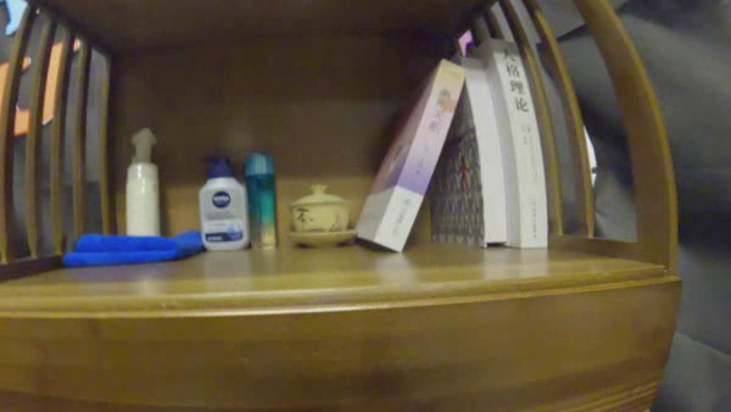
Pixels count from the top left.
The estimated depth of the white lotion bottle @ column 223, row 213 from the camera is 46.4 cm.
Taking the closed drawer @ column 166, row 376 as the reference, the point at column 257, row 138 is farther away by 36.9 cm.
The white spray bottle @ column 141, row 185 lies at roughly 44.6 cm from the camera.
